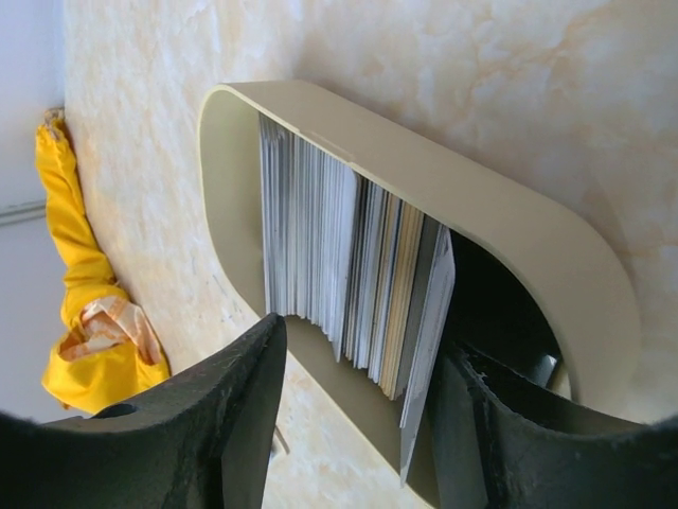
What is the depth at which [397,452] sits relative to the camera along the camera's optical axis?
0.160 m

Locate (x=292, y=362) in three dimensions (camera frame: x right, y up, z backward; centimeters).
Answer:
(-3.1, -7.3, -31.1)

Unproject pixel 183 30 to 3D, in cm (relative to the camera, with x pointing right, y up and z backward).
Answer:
(-9.8, 14.2, -29.5)

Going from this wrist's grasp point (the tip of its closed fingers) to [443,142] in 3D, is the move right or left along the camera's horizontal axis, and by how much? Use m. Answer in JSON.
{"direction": "right", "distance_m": 0.031}

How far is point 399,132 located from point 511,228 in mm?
62

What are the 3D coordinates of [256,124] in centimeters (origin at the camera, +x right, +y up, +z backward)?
(-3.8, 6.0, -21.5)

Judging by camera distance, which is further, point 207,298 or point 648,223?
point 207,298

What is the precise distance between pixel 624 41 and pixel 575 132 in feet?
0.077

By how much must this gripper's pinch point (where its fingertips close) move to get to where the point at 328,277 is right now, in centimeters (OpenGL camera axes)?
(-0.8, 1.3, -2.6)

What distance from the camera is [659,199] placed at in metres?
0.107

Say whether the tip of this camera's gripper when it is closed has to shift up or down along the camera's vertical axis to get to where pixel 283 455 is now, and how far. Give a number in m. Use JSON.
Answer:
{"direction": "down", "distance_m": 0.146}

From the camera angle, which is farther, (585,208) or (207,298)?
(207,298)

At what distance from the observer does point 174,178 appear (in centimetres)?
39.4

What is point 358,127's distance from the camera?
0.150 metres

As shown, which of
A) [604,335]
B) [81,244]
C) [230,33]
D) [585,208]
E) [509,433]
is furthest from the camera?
[81,244]

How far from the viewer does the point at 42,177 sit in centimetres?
84.6

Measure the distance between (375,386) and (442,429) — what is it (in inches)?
2.84

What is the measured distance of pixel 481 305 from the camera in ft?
0.456

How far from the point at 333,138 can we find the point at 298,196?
0.040m

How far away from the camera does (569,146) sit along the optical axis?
12.1cm

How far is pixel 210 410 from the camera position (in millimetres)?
76

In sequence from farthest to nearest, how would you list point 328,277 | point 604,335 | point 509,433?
point 328,277
point 604,335
point 509,433

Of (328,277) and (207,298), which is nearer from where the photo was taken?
(328,277)

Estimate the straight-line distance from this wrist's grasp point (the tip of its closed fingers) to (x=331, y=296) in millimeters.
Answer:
30

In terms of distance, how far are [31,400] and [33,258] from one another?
294 millimetres

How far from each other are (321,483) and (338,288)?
0.225 meters

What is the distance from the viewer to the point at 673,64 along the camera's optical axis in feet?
0.319
